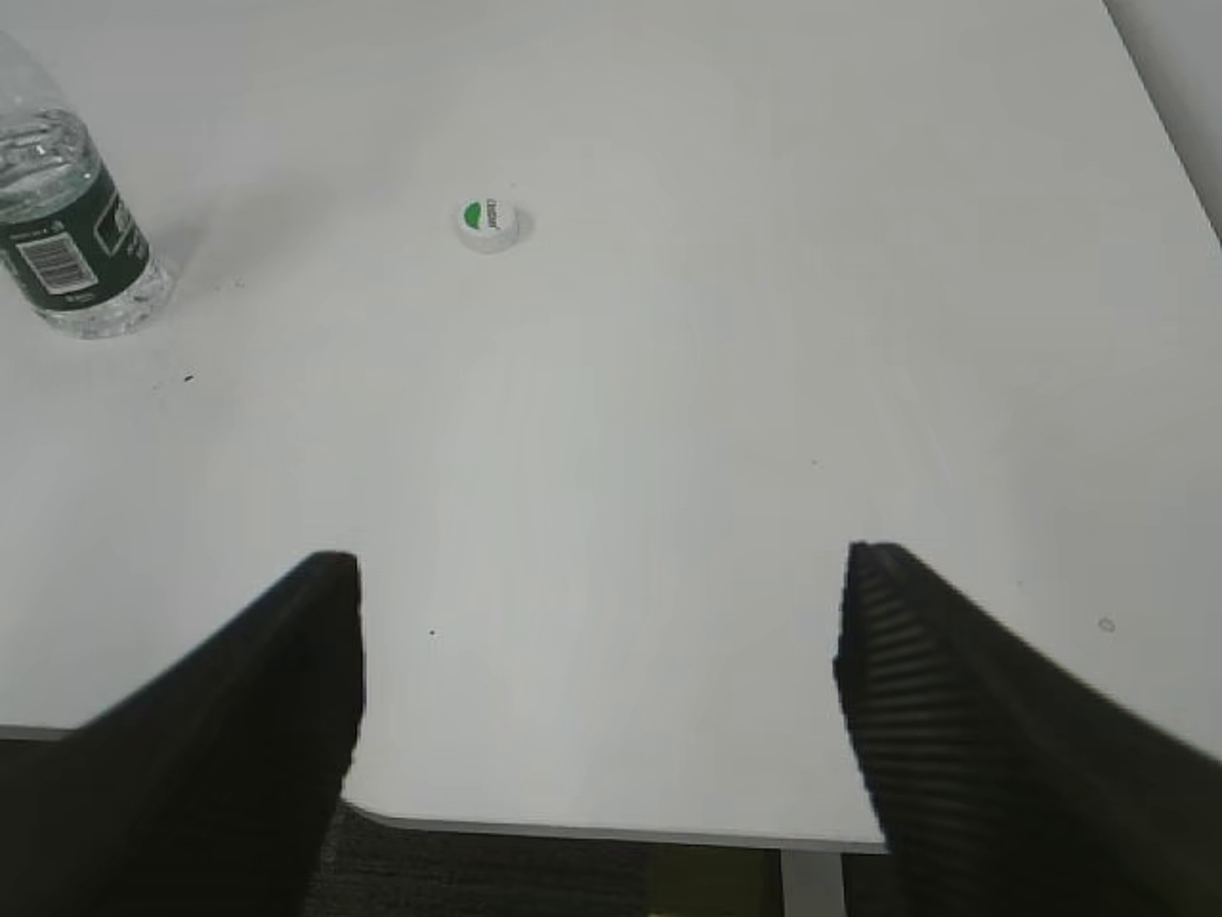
Question: Would a ruler show the white cap as wider than 2 in? Reply YES or NO.
Answer: NO

Question: Can you tell me which is farther away, the white cap or the bottle?
Answer: white cap

